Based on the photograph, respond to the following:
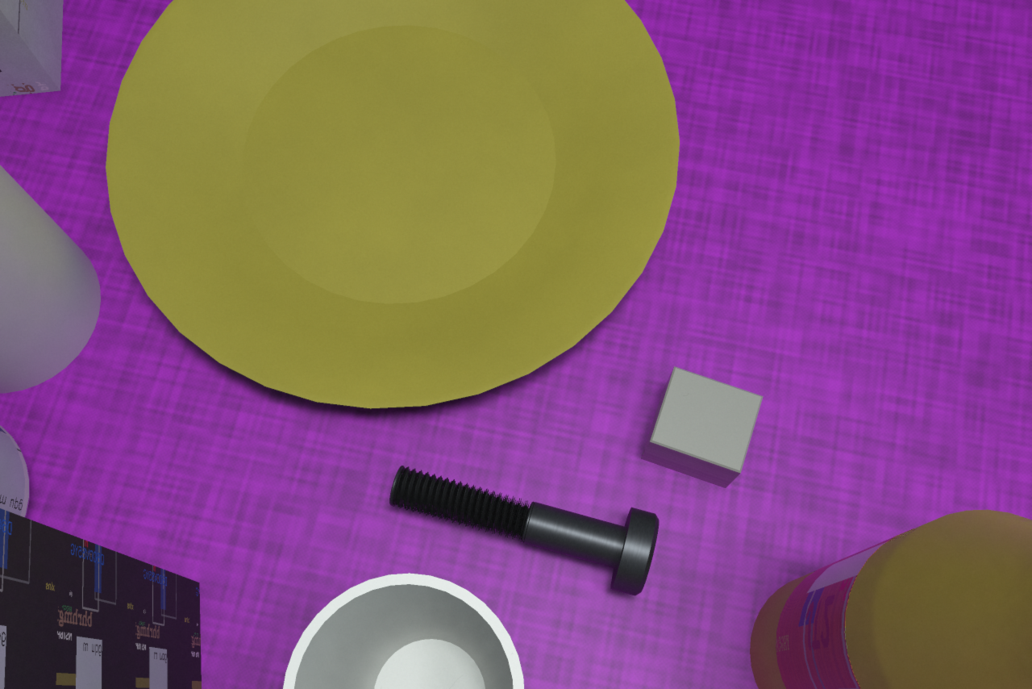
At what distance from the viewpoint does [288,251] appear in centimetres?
42.6

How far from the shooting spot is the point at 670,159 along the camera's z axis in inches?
16.43

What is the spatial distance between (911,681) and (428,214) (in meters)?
0.268

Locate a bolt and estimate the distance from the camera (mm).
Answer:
(538, 524), 370 mm

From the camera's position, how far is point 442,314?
414 millimetres

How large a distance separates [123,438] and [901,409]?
307mm

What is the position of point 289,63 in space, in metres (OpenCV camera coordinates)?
(-0.100, -0.124, 0.455)

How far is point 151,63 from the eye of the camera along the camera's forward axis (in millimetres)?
434

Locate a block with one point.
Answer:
(702, 428)

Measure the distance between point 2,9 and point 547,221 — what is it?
9.07 inches

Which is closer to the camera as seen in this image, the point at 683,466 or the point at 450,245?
the point at 683,466

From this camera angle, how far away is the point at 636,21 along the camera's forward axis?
1.439 feet

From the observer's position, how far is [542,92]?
45.0cm

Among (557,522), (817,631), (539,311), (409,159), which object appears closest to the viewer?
(817,631)

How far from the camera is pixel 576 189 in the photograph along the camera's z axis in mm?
431

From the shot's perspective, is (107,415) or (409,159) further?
(409,159)

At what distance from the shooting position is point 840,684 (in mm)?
280

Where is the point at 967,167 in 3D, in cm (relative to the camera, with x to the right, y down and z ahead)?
(19.5, -7.6, 44.4)

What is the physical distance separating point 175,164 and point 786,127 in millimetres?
262
